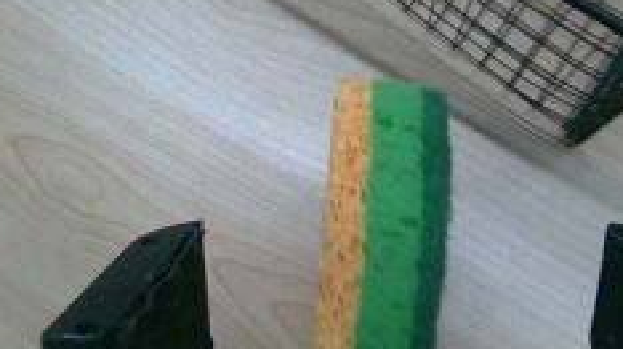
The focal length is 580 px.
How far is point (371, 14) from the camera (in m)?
0.236
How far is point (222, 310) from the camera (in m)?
0.221
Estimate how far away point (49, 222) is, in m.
0.229
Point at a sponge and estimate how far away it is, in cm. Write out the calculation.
Position in the image: (387, 171)
Endpoints: (325, 248), (442, 257)
Size in the image = sqrt((442 - 325)^2 + (257 - 248)^2) = 117 px
Real size ≈ 2.5 cm
Distance from the camera = focal length * real size / size in the image = 580 * 2.5 / 117 = 12.4 cm
